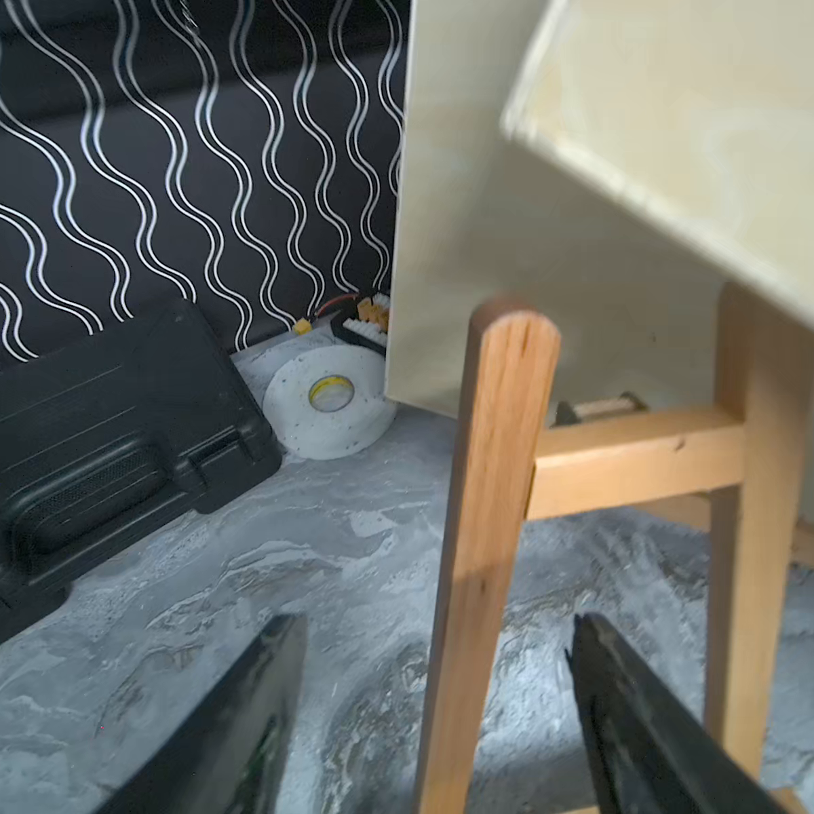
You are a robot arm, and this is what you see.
Question: how far left-right is the wooden strip at x=643, y=456 relative to the hand
(Unit: cm)
Answer: 4.7 to the right

Question: The wooden strip at x=643, y=456 — how far ahead of the fingertips along the approach axis? (Unit: cm) Just the number.
Answer: 2.5

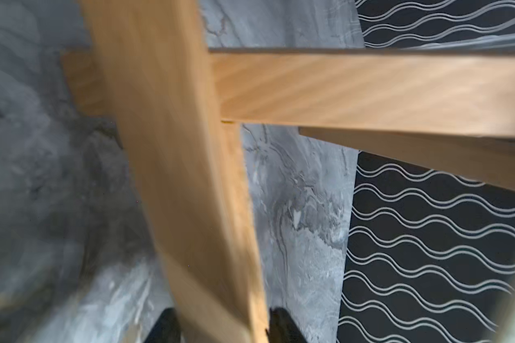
Question: how far left-right is the wooden strip at x=150, y=51 relative to the hand
(Unit: cm)
Answer: 1.6 to the left

